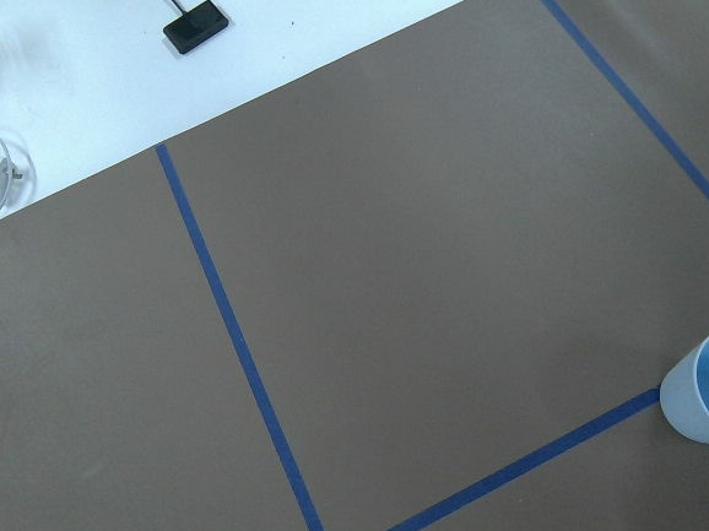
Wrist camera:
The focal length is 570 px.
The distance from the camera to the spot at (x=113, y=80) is 68 cm.
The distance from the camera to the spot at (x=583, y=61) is 53 cm.
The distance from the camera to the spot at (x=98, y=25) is 71 cm.
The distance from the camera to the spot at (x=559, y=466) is 41 cm.
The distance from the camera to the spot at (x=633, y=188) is 48 cm.
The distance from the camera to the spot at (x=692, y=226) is 47 cm.
